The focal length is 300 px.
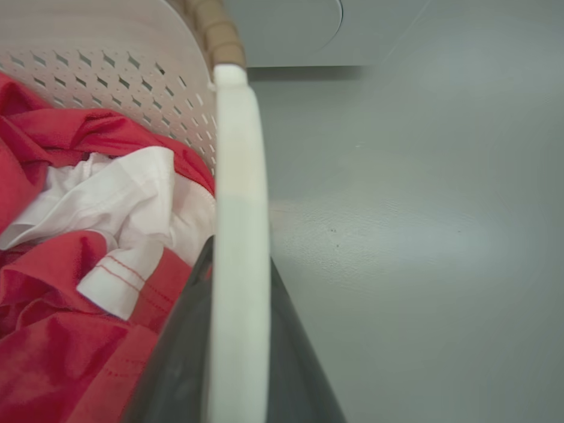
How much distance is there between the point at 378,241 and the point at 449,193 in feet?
0.183

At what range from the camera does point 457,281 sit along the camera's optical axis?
0.199 metres

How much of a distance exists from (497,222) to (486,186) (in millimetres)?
25

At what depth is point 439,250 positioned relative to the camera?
0.661 feet

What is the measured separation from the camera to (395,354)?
19.1 cm

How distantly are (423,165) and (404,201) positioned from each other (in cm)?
2.8

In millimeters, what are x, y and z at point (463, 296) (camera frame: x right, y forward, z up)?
(115, 198, -54)

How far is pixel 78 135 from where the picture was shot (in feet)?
0.513

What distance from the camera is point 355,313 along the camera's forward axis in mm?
197

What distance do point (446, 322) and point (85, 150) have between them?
24.5 centimetres

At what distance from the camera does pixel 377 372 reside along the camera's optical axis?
190 millimetres

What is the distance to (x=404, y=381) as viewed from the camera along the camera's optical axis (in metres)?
0.189

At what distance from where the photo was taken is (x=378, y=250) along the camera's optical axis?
0.202 metres

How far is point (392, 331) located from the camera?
19.3cm

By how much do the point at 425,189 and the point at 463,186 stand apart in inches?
0.97

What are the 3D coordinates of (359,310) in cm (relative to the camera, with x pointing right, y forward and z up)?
(5.0, 19.7, -6.5)

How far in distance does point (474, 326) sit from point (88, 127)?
0.262 m

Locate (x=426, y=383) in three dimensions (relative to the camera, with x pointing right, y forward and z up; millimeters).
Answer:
(92, 189, -109)
